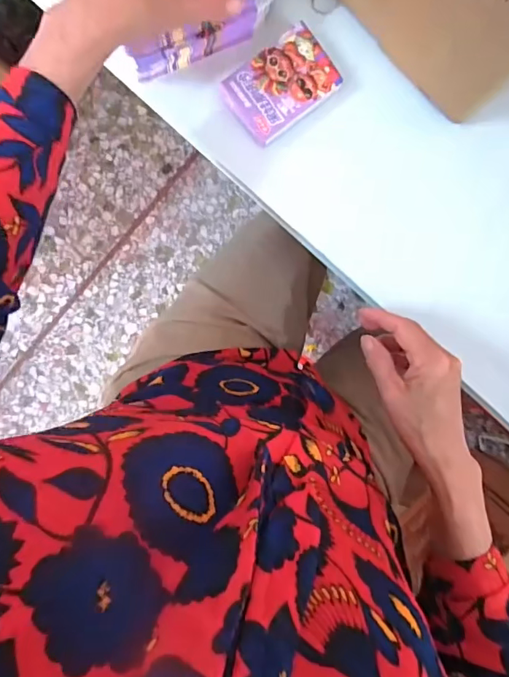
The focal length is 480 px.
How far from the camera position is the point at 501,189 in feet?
1.543

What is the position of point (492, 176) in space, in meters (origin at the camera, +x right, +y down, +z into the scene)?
(0.235, -0.162, 0.471)

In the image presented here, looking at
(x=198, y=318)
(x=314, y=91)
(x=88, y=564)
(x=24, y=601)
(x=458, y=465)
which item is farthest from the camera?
(x=198, y=318)

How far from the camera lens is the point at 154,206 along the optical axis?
108.5cm

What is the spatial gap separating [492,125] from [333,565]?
0.418 meters

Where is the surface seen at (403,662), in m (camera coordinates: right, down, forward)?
(0.078, 0.170, 0.260)

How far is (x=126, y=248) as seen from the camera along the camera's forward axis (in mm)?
1095

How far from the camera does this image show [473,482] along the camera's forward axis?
0.380m

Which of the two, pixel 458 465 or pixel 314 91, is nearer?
pixel 458 465

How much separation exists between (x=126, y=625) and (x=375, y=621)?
0.473ft

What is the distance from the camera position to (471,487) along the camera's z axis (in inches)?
14.89

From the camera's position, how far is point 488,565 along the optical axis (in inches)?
14.61

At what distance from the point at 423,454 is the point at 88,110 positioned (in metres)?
1.036

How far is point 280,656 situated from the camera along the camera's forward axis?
224mm

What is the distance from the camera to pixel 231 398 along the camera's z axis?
17.01 inches

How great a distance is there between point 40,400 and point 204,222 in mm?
572

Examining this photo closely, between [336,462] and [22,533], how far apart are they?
0.246m

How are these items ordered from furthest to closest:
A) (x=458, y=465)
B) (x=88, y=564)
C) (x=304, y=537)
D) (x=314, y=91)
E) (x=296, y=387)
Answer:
1. (x=296, y=387)
2. (x=314, y=91)
3. (x=458, y=465)
4. (x=304, y=537)
5. (x=88, y=564)

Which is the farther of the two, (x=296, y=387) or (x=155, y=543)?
(x=296, y=387)

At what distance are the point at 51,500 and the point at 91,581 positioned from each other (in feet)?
0.123

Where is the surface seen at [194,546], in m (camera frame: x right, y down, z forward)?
(-0.031, 0.106, 0.247)

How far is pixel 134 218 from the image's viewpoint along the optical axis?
1.087m

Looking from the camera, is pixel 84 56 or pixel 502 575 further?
pixel 502 575
